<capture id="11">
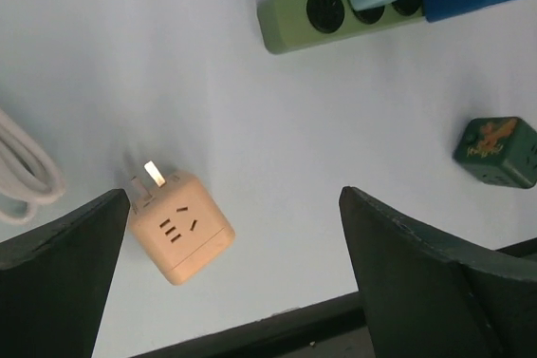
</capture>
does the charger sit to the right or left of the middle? left
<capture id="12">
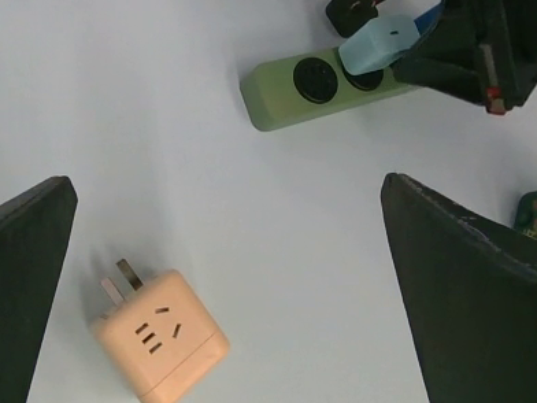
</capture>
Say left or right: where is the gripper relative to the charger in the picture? left
